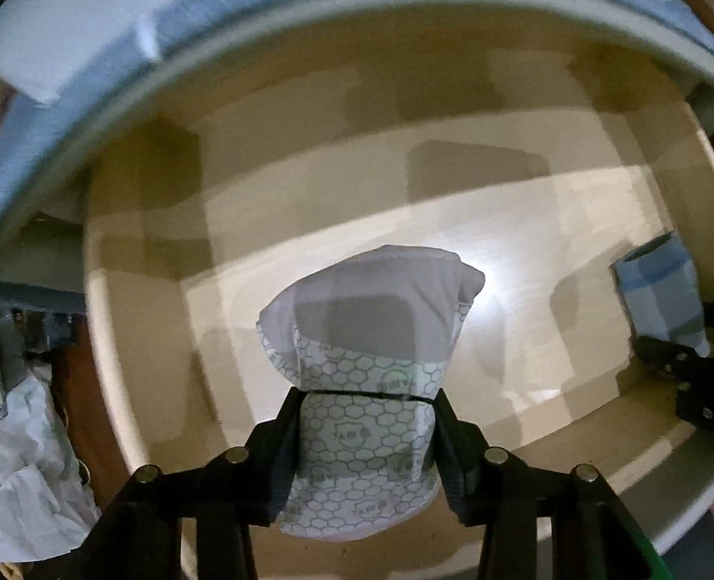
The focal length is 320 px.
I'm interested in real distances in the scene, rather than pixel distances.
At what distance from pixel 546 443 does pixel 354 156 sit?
0.239m

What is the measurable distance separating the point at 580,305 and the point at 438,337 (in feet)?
0.516

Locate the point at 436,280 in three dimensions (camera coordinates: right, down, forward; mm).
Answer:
(26, -3, 102)

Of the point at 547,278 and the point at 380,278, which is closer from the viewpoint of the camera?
the point at 380,278

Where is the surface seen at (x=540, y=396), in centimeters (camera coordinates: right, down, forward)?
(12.6, 7.2, 18.2)

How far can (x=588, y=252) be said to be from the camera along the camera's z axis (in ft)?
0.608

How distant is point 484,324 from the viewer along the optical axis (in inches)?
7.39

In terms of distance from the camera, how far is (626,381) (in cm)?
17.7

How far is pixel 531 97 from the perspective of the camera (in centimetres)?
20.0

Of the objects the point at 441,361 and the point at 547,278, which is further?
the point at 547,278

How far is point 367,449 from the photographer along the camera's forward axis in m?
0.086

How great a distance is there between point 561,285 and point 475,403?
100mm

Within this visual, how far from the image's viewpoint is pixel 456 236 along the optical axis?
0.635ft

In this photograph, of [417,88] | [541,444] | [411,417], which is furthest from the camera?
[417,88]

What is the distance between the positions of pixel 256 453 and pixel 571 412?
0.713ft

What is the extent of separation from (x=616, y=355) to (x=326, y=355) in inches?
8.92

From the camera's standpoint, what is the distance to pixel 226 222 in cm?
20.4

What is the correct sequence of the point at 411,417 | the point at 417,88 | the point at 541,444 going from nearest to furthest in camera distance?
the point at 411,417 < the point at 541,444 < the point at 417,88

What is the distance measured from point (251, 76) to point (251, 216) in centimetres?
11.3

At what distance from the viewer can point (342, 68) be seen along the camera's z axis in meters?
0.211

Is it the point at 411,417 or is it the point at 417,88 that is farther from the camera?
the point at 417,88

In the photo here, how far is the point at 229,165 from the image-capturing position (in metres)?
0.209

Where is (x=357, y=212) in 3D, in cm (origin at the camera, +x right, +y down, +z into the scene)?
(0.0, -5.0, 19.9)
